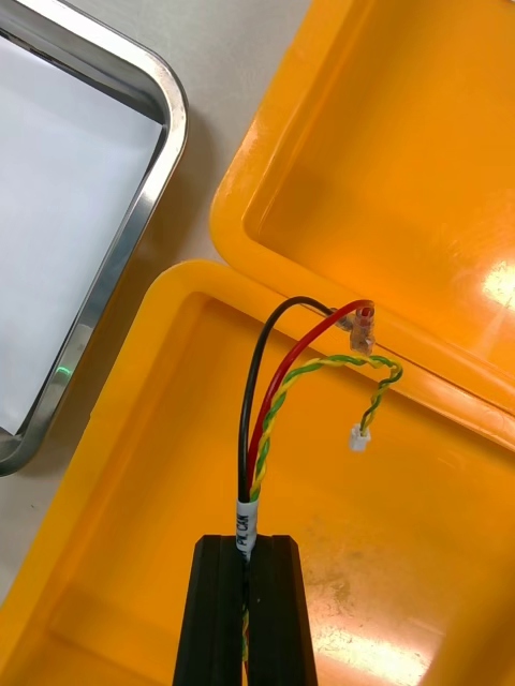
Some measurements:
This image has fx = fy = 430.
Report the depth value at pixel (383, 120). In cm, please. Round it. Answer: Around 24 centimeters.
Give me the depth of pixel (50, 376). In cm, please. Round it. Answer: Around 24 centimeters.
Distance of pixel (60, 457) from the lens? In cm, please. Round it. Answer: Around 28 centimeters.
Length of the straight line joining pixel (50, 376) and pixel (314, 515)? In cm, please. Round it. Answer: Around 18 centimeters.
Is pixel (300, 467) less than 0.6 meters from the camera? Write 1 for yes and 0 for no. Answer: 1
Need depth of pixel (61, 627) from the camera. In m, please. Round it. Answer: Around 0.29 meters.
